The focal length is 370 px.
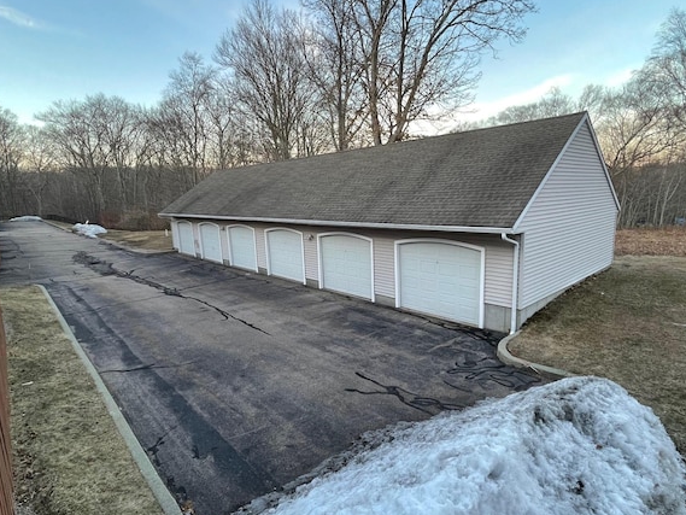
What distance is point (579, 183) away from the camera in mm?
10716

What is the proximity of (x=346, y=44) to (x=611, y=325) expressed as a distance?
2378cm

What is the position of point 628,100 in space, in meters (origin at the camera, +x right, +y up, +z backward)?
(21.72, 11.91, -27.92)

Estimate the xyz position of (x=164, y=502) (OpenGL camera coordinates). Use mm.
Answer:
(-1812, -2492, -3860)

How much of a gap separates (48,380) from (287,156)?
26054 millimetres

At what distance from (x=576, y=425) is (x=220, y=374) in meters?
5.82

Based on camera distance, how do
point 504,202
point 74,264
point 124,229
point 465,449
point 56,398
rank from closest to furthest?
point 465,449, point 56,398, point 504,202, point 74,264, point 124,229

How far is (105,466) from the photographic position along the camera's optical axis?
14.5 ft

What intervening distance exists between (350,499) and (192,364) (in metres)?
5.36

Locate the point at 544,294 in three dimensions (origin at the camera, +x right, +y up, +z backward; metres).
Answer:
(5.28, -0.98, -9.66)

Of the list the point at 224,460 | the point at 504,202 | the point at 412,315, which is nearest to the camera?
the point at 224,460

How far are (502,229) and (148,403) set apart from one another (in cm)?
747

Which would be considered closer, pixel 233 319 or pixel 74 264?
pixel 233 319

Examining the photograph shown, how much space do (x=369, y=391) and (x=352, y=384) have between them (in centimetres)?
41

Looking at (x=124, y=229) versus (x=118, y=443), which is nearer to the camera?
(x=118, y=443)

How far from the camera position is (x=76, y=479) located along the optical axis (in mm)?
4159

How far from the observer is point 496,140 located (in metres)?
11.3

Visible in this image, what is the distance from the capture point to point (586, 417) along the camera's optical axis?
13.5ft

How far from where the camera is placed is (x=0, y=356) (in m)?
5.67

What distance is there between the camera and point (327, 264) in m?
13.3

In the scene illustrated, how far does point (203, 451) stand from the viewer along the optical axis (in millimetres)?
4929

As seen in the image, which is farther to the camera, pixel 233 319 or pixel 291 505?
pixel 233 319

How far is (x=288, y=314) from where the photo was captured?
1093cm
